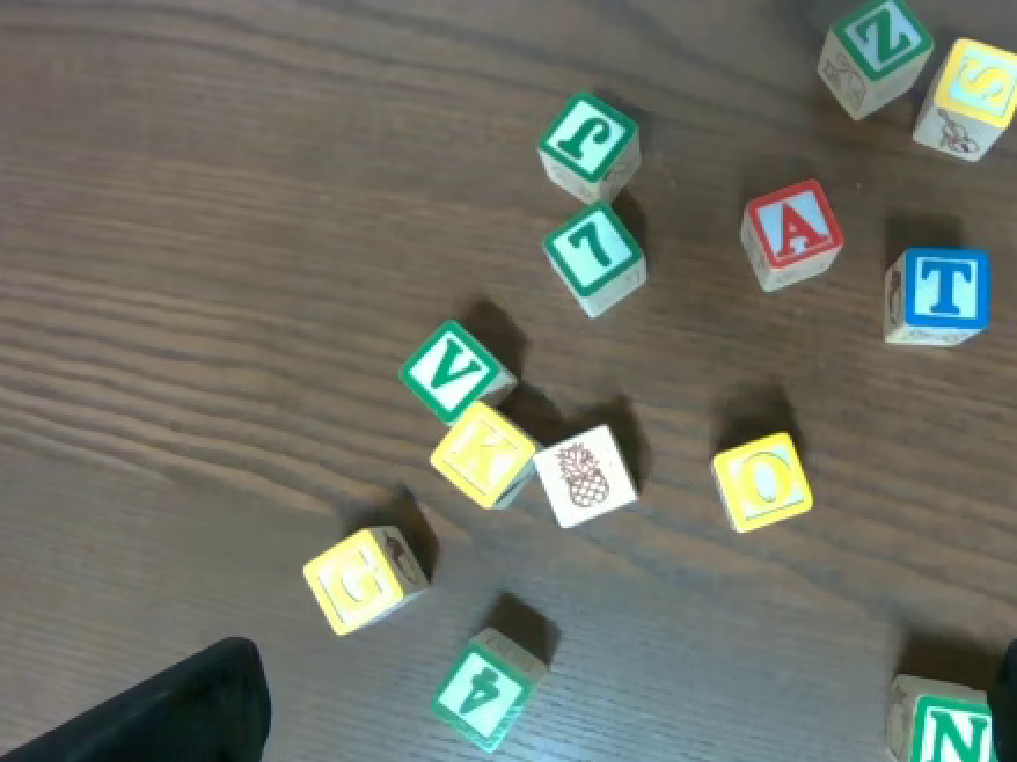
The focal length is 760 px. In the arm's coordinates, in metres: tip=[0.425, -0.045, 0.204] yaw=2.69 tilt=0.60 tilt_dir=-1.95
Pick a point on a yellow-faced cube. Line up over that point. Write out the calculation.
Yellow-faced cube: at (758, 471)
Where the gripper would land: (644, 577)
Gap right in the picture ≈ 0.042 m
Gap up in the picture ≈ 0.040 m
Picture right, in the arm's axes = (cos(yaw), sin(yaw)) = (cos(2.69), sin(2.69)) = (-0.900, 0.436)
Picture up, in the arm's axes = (-sin(yaw), cos(yaw)) = (-0.436, -0.900)
Move = gap right * picture right + gap up * picture up = 0.042 * (-0.900, 0.436) + 0.040 * (-0.436, -0.900) = (-0.055, -0.018) m
Target = tip + move = (0.425, -0.045) + (-0.055, -0.018) = (0.370, -0.063) m
Distance to move = sqrt((-0.055)^2 + (-0.018)^2) = 0.058 m
Already lined up (within 0.02 m)? 0.058 >= 0.02, so no
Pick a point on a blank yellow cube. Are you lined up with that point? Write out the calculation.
Blank yellow cube: at (367, 577)
Where the gripper would land: (644, 577)
Gap right in the picture ≈ -0.103 m
Gap up in the picture ≈ 0.000 m
Picture right, in the arm's axes = (cos(yaw), sin(yaw)) = (cos(2.69), sin(2.69)) = (-0.900, 0.436)
Picture up, in the arm's axes = (-sin(yaw), cos(yaw)) = (-0.436, -0.900)
Move = gap right * picture right + gap up * picture up = -0.103 * (-0.900, 0.436) + 0.000 * (-0.436, -0.900) = (0.093, -0.045) m
Target = tip + move = (0.425, -0.045) + (0.093, -0.045) = (0.518, -0.090) m
Distance to move = sqrt(0.093^2 + (-0.045)^2) = 0.103 m
Lined up (within 0.02 m)? 0.103 >= 0.02, so no
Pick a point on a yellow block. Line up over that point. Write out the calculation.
Yellow block: at (983, 72)
Where the gripper would land: (644, 577)
Gap right in the picture ≈ 0.130 m
Gap up in the picture ≈ 0.193 m
Picture right, in the arm's axes = (cos(yaw), sin(yaw)) = (cos(2.69), sin(2.69)) = (-0.900, 0.436)
Picture up, in the arm's axes = (-sin(yaw), cos(yaw)) = (-0.436, -0.900)
Move = gap right * picture right + gap up * picture up = 0.130 * (-0.900, 0.436) + 0.193 * (-0.436, -0.900) = (-0.201, -0.117) m
Target = tip + move = (0.425, -0.045) + (-0.201, -0.117) = (0.224, -0.162) m
Distance to move = sqrt((-0.201)^2 + (-0.117)^2) = 0.233 m
Already lined up (within 0.02 m)? 0.233 >= 0.02, so no
